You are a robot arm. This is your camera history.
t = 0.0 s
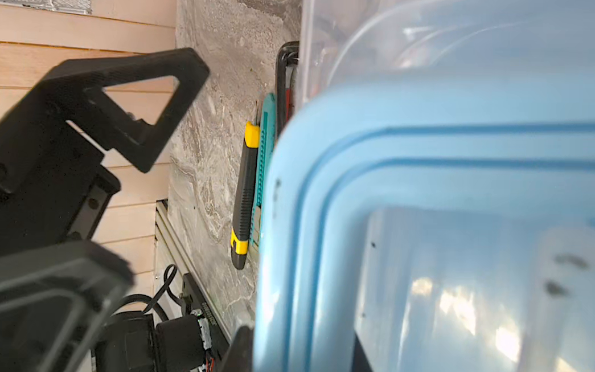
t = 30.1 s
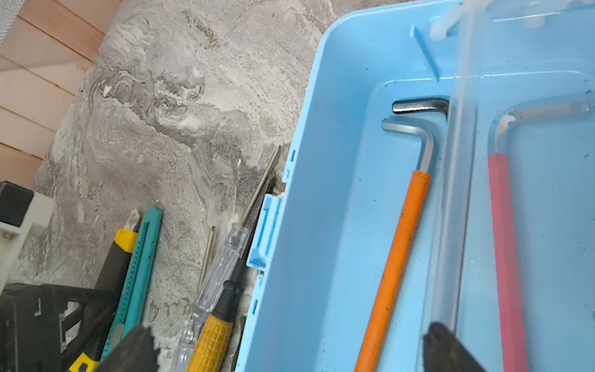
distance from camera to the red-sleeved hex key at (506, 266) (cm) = 21.1
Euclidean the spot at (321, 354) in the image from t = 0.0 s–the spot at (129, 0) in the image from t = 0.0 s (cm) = 69.8
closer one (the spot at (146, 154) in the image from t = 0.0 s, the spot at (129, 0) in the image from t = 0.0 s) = spot at (146, 154) in the image from t = 0.0 s
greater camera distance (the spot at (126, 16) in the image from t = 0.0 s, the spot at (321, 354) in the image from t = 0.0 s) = spot at (126, 16) in the image from t = 0.0 s
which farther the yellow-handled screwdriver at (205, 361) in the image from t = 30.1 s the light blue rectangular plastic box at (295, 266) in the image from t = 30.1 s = yellow-handled screwdriver
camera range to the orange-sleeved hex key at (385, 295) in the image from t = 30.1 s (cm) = 23.9
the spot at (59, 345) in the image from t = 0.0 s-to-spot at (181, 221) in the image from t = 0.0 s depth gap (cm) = 53.3
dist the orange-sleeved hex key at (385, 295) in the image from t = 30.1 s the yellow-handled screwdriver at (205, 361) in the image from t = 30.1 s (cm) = 13.9
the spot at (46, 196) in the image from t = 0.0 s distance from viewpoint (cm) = 17.1
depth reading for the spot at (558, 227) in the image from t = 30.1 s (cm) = 20.9
